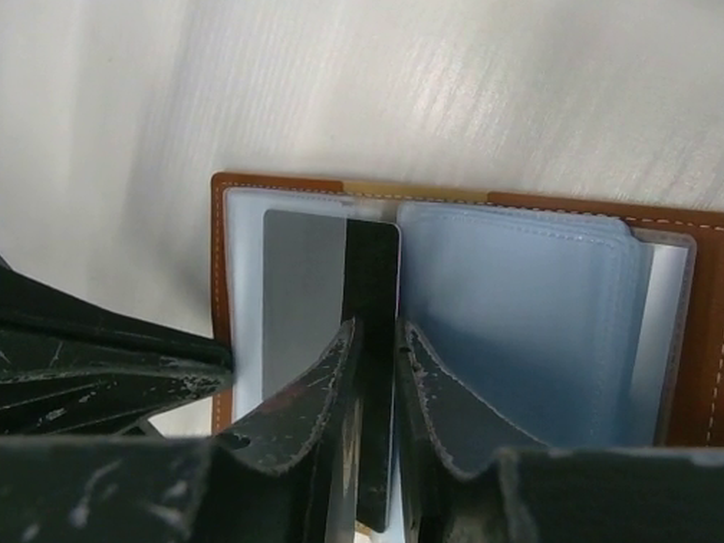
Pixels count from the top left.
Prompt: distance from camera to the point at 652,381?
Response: It's roughly 0.112 meters from the lens.

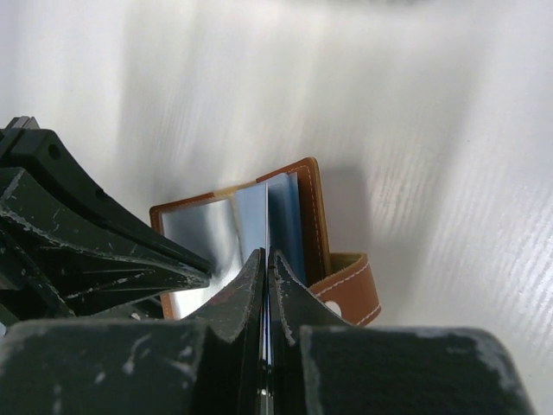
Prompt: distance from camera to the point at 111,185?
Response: It's roughly 0.275 meters from the lens.

